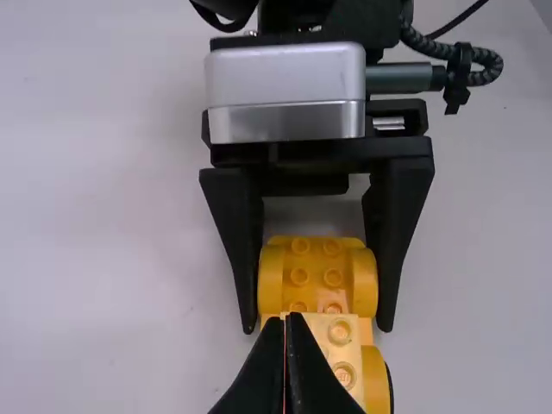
Q: Judging by depth only, is the spot at pixel <29, 228> nearer to the viewer than the spot at pixel <253, 207>? Write 1 for yes and 0 for no.
A: 0
Q: How far does the camera sit from the spot at pixel <199, 303>?
A: 180 mm
Q: Is the spot at pixel <520, 297> further away from the camera than the spot at pixel <335, 309>? Write 1 for yes and 0 for no.
A: 1
Q: Which has more distance from the camera: the spot at pixel <159, 22> or the spot at pixel <191, 257>?
A: the spot at pixel <159, 22>
Q: Find the real distance, not the image one, between the spot at pixel <29, 228> and the spot at pixel <520, 297>.
A: 287 mm
